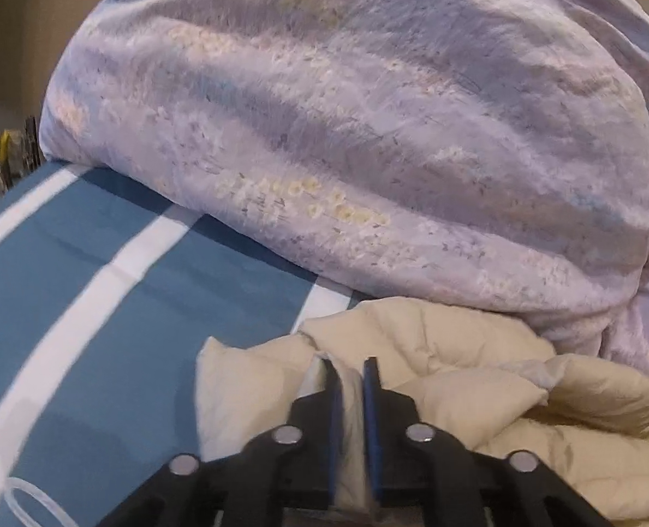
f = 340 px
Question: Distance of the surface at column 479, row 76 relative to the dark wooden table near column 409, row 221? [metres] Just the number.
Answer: Not in frame

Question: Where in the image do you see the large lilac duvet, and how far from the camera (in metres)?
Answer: column 381, row 123, 0.195 m

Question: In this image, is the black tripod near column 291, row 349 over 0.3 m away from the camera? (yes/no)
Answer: Not found

